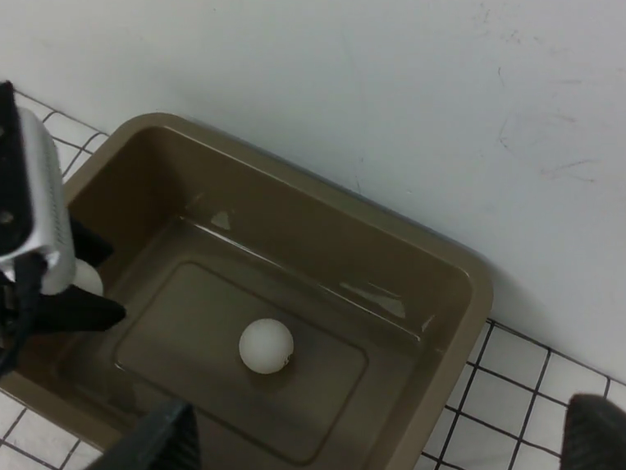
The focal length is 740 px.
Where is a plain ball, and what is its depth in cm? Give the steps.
Location: (266, 341)
Opposite edges: (266, 319), (266, 374)
Size in the image = 374 - 319 = 55 px
Real size ≈ 4.1 cm
Distance = focal length · real size / size in the image = 740 · 4.1 / 55 = 55.2 cm
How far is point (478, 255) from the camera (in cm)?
54.1
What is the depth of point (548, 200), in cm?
45.7
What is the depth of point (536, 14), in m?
0.355
